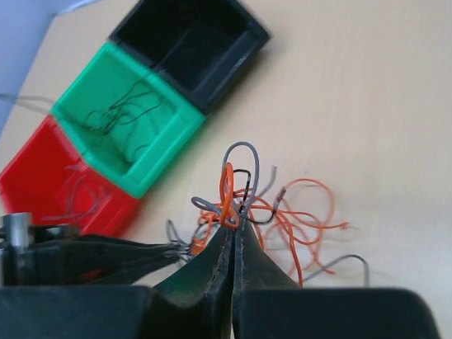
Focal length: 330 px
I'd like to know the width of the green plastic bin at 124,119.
11.8 cm

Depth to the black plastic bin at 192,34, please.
47.1 cm

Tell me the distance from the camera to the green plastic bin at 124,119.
46.7 cm

